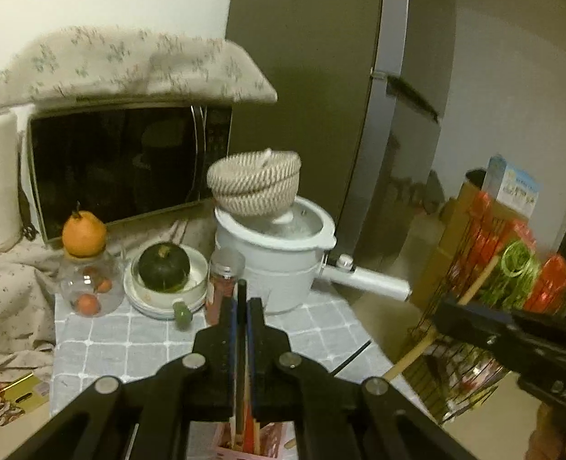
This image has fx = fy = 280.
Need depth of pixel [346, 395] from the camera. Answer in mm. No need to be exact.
67 millimeters
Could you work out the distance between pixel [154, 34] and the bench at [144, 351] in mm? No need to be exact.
554 millimeters
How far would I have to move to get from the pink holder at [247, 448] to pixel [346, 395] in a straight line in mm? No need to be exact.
300 millimeters
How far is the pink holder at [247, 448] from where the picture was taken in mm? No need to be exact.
263 millimeters
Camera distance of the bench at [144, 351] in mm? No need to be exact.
389 millimeters
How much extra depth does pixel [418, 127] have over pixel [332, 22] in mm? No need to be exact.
213 millimeters
